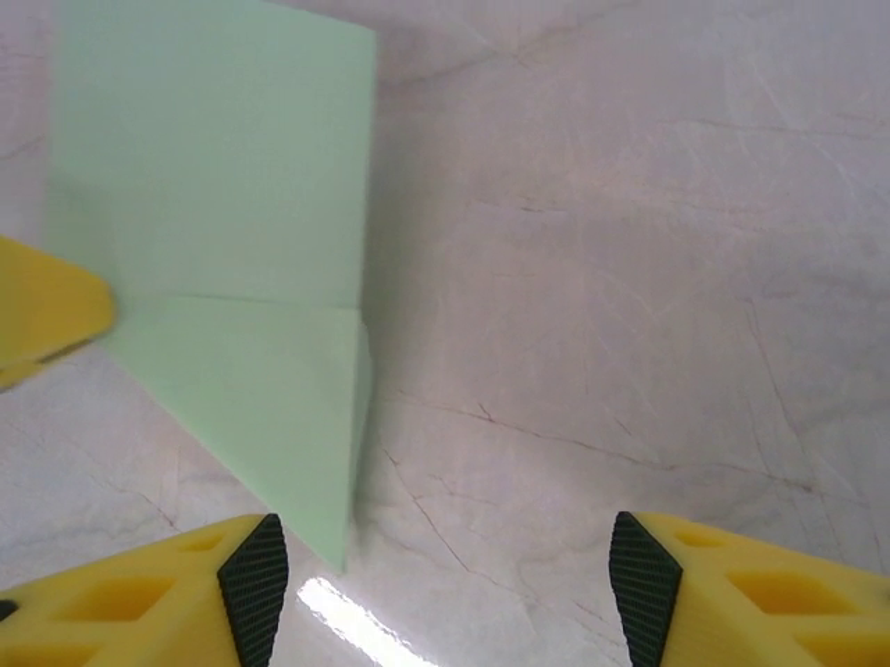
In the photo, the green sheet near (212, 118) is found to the left of the gripper.
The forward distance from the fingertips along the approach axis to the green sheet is 0.126 m.
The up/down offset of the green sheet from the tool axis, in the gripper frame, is 0.057 m up.
